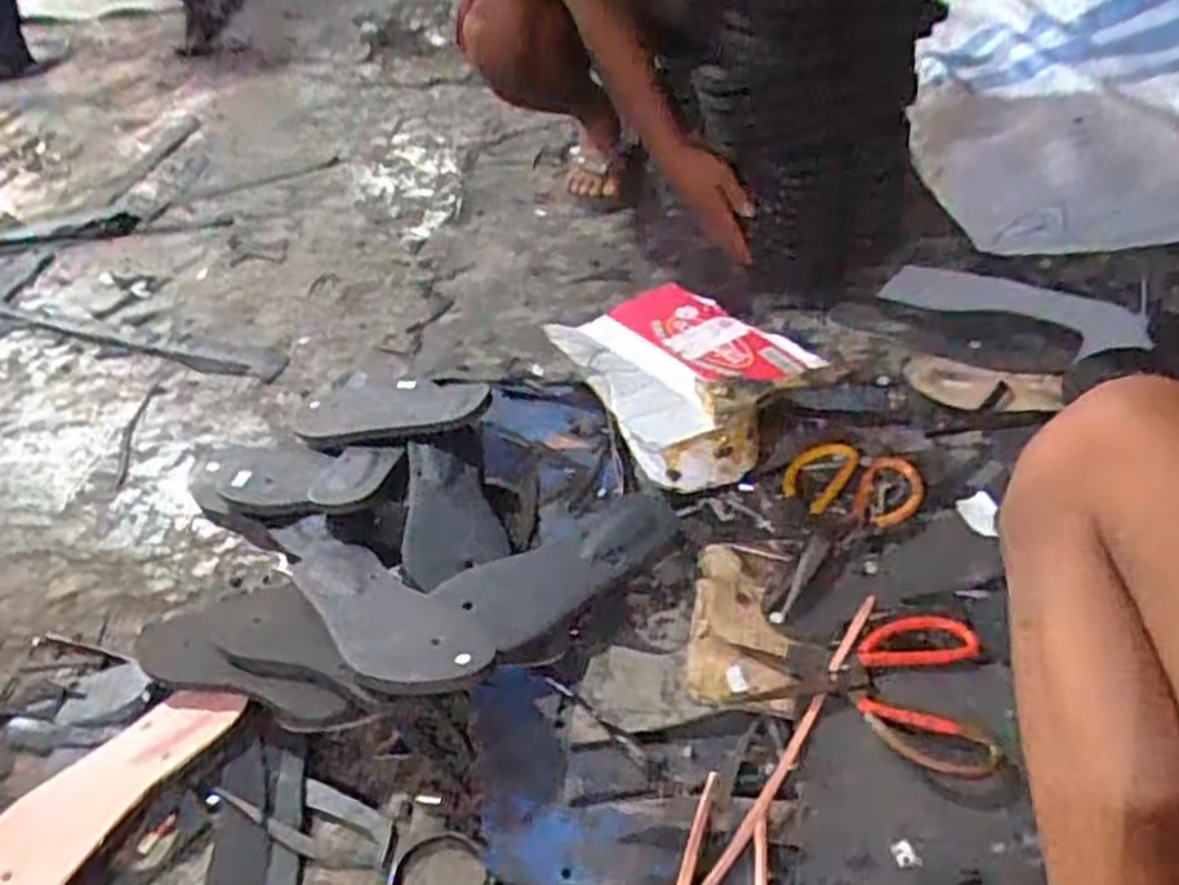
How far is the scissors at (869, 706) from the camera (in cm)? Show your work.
Edge pixels: (782, 765), (1000, 765)
Physical size across the view ≈ 16.5 cm
Apparent size = 1000 - 782 = 218 px
Focal length ≈ 900 px
Depth = focal length × physical size / apparent size = 900 × 16.5 / 218 = 68.1 cm
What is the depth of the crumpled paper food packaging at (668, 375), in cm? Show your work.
Edge pixels: (544, 324), (739, 481)
Physical size across the view ≈ 25.7 cm
Apparent size = √((739 - 544)² + (481 - 324)²) = 250 px
Depth = focal length × physical size / apparent size = 900 × 25.7 / 250 = 92.5 cm
